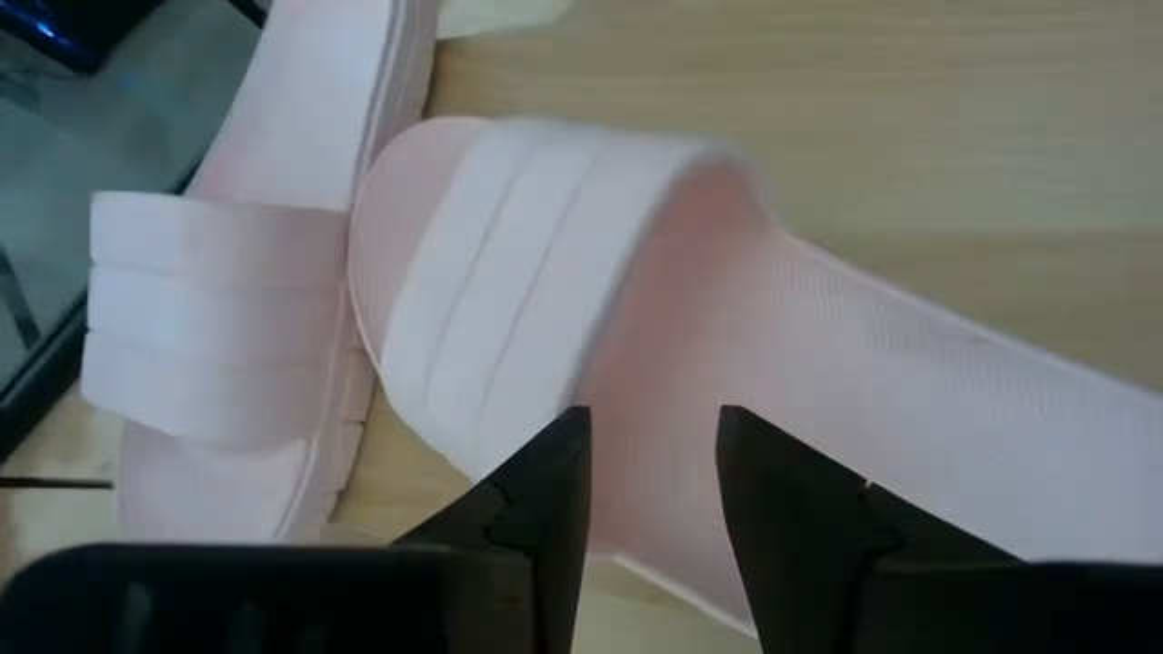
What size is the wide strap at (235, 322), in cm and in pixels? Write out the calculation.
Physical size ≈ 8.5 cm
Endpoints: (90, 312), (336, 330)
Size in pixels = sqrt((336 - 90)^2 + (330 - 312)^2) = 247 px
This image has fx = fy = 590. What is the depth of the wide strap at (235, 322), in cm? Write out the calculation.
Depth = focal length * physical size / size in pixels = 590 * 8.5 / 247 = 20.3 cm
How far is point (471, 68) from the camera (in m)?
0.24
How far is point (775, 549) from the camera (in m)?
0.08
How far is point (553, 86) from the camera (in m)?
0.22
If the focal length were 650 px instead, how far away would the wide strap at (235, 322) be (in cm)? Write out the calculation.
Depth = focal length * physical size / size in pixels = 650 * 8.5 / 247 = 22.4 cm
